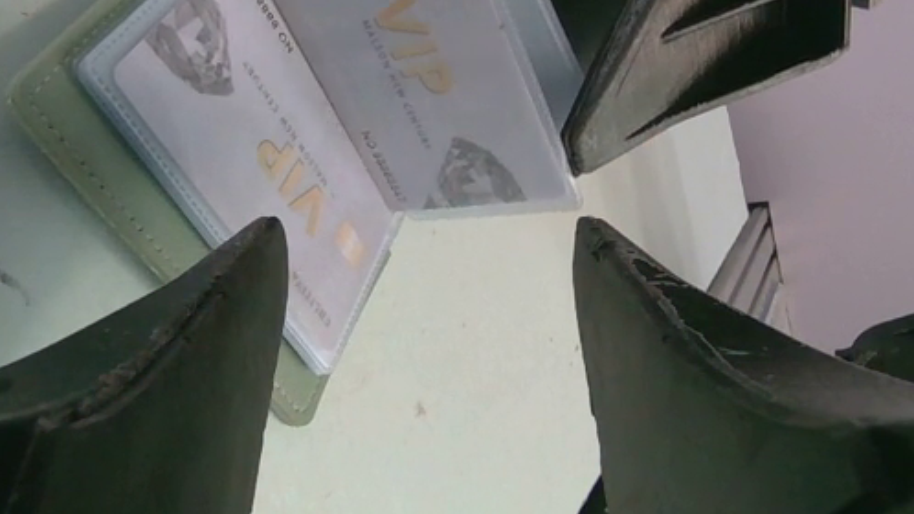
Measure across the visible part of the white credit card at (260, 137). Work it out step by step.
Physical size ~ 8.6 cm
Opposite edges: (173, 10), (368, 295)
Size in the image = sqrt((368 - 173)**2 + (295 - 10)**2) = 345 px
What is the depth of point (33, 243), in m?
0.142
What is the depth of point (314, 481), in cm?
19.3
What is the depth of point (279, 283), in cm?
14.0
